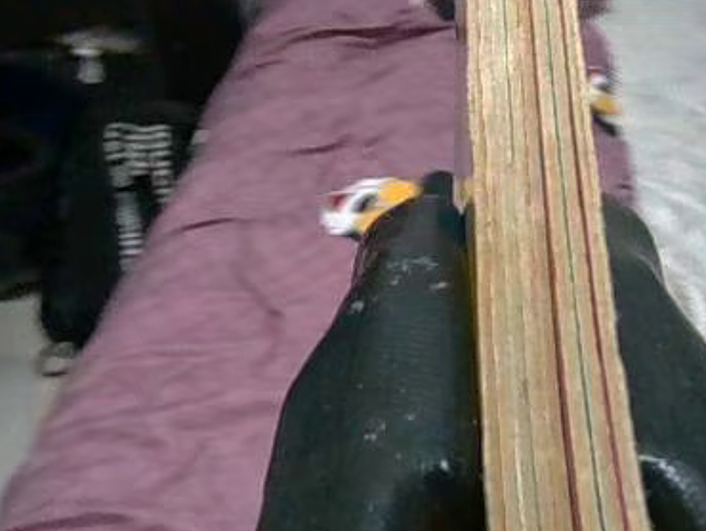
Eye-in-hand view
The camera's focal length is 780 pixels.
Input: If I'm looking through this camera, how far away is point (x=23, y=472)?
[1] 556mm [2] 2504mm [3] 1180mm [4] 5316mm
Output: 1
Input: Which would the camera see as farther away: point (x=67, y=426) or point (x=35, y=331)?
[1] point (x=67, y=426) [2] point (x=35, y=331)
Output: 2
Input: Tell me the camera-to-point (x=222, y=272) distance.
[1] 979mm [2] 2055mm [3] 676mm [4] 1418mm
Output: 3
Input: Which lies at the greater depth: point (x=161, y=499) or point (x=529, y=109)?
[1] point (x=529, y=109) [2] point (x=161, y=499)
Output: 2
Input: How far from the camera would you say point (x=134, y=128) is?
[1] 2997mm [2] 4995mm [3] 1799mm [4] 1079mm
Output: 4
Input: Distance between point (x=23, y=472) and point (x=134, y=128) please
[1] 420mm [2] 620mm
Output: 2
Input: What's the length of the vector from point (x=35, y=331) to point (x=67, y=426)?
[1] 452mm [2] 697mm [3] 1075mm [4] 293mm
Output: 2
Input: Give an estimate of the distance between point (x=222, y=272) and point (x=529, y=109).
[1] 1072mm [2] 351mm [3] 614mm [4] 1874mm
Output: 3
